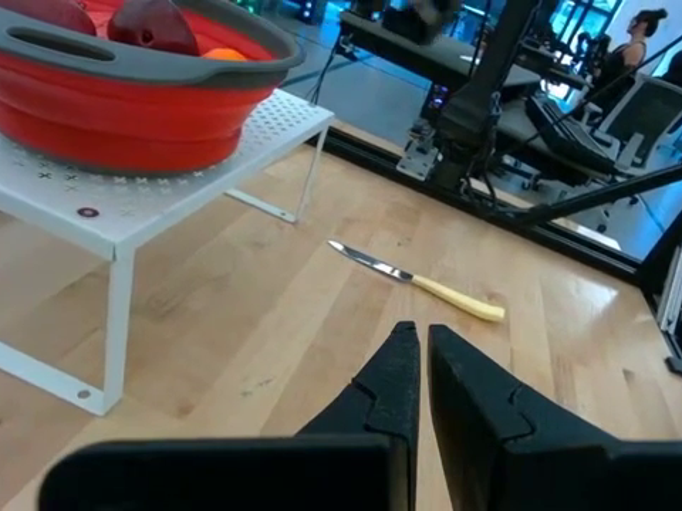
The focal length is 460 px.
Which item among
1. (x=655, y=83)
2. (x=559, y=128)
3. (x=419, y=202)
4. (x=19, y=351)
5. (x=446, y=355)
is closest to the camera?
(x=446, y=355)

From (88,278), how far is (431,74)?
0.978m

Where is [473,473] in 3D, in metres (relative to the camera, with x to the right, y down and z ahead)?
(0.021, 0.034, 0.069)

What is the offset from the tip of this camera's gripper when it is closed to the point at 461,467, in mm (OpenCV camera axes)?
(1, 16, -32)

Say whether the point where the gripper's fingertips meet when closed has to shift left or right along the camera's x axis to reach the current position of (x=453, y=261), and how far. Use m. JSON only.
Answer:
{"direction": "right", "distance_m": 0.130}

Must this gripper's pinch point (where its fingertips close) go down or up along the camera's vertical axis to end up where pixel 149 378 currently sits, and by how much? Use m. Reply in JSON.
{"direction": "down", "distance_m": 0.065}

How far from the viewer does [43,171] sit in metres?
0.249

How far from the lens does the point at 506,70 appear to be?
0.648 m

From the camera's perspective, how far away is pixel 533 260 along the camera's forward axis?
668 mm

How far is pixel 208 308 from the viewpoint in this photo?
39.9cm

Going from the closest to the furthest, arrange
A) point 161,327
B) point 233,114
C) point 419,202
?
point 233,114 < point 161,327 < point 419,202

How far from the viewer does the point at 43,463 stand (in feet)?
0.867

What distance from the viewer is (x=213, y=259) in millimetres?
455

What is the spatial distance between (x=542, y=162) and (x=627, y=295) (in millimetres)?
468

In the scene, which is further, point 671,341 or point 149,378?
point 671,341

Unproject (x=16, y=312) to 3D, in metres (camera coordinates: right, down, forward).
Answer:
(-0.229, 0.041, 0.341)

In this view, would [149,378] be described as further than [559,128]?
No

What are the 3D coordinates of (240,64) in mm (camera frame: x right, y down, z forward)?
(-47, -90, 221)

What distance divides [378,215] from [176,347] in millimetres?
355

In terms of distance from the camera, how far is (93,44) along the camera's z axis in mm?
184

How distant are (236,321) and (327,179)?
337 mm

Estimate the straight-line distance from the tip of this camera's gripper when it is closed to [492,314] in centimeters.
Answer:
41.9

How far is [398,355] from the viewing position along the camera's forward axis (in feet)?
0.281

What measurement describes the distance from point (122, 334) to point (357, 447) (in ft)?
0.862

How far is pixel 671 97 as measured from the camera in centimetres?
289.8

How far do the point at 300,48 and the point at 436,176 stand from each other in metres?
0.489

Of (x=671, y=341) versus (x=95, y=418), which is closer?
(x=95, y=418)
